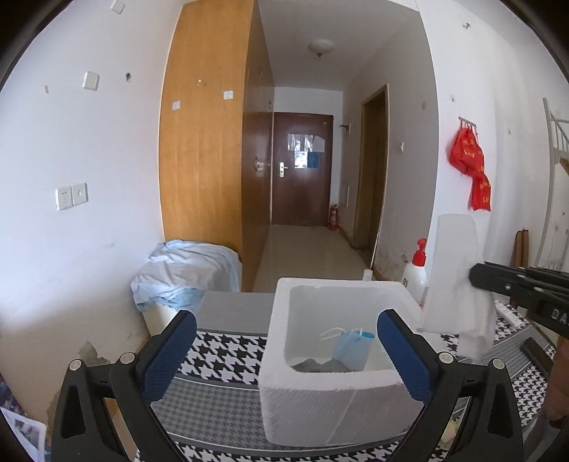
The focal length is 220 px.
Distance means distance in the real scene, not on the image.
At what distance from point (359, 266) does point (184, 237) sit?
6.159 ft

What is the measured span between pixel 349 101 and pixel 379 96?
1177 mm

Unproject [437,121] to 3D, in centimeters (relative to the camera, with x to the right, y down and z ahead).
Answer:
(100.3, -83.8, 101.1)

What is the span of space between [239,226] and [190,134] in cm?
69.2

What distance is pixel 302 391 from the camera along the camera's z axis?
0.440 feet

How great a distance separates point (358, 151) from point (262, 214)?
1542 millimetres

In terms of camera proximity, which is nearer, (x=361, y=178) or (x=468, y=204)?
(x=468, y=204)

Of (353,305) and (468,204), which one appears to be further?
(468,204)

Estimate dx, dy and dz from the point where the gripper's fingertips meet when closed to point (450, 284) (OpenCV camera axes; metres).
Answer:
(0.128, -0.006, 0.003)

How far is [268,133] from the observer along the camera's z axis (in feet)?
8.973

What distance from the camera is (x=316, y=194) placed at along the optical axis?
3771mm

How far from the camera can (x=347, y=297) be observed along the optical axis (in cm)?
28.2

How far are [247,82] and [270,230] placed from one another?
2604mm

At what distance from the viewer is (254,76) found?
1.291 meters

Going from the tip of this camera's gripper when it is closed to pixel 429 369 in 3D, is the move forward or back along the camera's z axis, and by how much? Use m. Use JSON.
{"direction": "back", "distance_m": 0.073}

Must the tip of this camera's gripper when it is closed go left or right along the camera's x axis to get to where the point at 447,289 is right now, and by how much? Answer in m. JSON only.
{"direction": "right", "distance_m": 0.125}

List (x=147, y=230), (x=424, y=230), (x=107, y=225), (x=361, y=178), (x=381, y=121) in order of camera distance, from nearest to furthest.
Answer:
(x=107, y=225) < (x=147, y=230) < (x=424, y=230) < (x=381, y=121) < (x=361, y=178)

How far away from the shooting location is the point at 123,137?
80.9 centimetres

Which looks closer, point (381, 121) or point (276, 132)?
point (381, 121)

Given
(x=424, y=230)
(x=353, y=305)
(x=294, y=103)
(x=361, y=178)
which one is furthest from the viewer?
(x=294, y=103)

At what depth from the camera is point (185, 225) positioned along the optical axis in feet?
4.514

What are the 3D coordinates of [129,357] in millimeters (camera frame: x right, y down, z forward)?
(-60, 42, 60)

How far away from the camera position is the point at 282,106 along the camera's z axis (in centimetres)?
320.6

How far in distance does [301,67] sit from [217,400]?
3399mm

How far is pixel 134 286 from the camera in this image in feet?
3.134

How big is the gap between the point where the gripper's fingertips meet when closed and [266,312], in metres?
0.363

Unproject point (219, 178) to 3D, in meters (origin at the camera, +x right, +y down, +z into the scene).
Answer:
(-0.415, -0.426, 1.268)
